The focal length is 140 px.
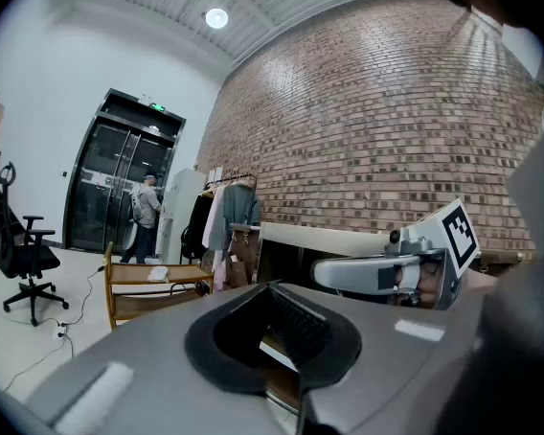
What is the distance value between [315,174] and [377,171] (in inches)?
18.25

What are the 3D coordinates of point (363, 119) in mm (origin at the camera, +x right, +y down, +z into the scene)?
(728, -768, 908)

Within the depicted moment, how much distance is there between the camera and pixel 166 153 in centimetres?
267.6

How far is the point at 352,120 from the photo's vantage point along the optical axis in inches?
37.85

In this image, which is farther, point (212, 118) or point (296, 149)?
point (212, 118)

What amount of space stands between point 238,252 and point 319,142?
3.581 ft

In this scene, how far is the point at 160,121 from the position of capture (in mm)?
2377

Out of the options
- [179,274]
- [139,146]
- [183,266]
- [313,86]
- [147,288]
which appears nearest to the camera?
[179,274]

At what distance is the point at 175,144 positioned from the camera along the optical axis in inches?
105.34

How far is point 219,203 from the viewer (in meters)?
1.08

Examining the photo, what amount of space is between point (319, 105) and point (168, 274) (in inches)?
74.44

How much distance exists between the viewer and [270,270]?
0.75 meters

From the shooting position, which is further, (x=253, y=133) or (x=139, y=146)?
(x=139, y=146)

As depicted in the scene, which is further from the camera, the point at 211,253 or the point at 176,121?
the point at 176,121

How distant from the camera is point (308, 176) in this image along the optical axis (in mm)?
1160

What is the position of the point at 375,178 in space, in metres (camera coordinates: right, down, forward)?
(0.694, -0.256, 0.838)

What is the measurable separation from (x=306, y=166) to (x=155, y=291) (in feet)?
7.54

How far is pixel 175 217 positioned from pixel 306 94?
2.49m

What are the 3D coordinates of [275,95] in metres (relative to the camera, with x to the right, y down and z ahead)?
(0.063, -1.644, 1.601)

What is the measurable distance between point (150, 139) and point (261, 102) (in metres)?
2.58

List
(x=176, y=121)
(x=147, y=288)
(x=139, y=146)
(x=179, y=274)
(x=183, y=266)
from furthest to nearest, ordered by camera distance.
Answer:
(x=176, y=121) > (x=139, y=146) > (x=147, y=288) > (x=183, y=266) > (x=179, y=274)

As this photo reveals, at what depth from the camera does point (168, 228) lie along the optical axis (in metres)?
2.20

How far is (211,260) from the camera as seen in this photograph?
6.240ft
